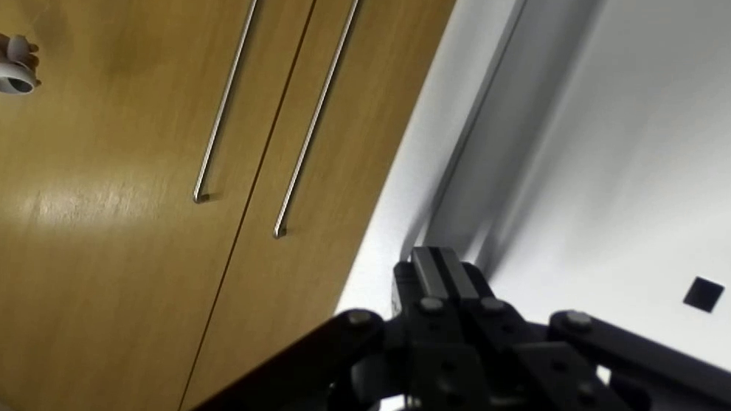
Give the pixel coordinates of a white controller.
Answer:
(9, 74)

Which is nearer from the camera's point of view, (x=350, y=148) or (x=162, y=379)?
(x=350, y=148)

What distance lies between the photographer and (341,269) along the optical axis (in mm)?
1136

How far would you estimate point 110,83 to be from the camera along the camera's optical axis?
1.17 metres

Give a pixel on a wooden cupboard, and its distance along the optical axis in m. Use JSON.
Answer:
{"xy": [89, 269], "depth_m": 1.250}

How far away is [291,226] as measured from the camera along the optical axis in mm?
1139

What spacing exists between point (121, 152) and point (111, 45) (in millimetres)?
249

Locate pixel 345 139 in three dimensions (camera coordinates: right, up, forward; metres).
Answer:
(-0.044, 0.141, 1.093)

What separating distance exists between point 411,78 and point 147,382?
0.99 metres

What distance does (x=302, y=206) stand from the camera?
112.8cm

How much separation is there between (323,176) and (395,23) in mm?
350

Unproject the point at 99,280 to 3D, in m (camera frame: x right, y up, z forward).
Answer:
(-0.680, -0.191, 1.248)

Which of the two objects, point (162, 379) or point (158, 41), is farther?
point (162, 379)

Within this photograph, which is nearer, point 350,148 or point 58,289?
point 350,148

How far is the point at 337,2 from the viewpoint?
1057 millimetres

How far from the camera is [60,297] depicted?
4.192 ft

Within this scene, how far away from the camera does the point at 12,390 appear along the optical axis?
1.35 m

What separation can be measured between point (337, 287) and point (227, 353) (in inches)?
13.13

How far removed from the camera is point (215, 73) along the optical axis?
44.14 inches
